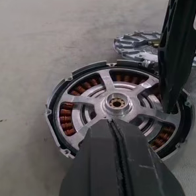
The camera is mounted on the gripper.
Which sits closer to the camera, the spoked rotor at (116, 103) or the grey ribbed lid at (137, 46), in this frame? The spoked rotor is in front.
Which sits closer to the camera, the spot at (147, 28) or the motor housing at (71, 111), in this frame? The motor housing at (71, 111) is in front.
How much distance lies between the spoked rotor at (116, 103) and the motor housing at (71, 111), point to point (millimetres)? Estimated: 30 millimetres.
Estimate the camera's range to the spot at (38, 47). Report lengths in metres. It's 0.269 metres away.
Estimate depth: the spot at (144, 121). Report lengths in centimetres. Estimated at 16.2 centimetres.
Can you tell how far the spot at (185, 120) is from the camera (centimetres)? About 16.8 centimetres.
